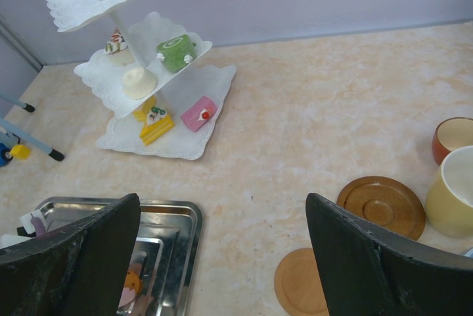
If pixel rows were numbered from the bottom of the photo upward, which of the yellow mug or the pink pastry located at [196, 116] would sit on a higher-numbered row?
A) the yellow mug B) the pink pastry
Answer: B
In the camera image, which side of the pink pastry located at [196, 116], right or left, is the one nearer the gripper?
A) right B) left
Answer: A
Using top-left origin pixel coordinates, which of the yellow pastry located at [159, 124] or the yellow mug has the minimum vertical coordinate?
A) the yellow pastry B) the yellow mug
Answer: A
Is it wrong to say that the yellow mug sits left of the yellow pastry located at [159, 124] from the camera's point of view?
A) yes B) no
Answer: A
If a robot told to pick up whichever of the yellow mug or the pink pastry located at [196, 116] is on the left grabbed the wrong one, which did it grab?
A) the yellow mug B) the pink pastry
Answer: A
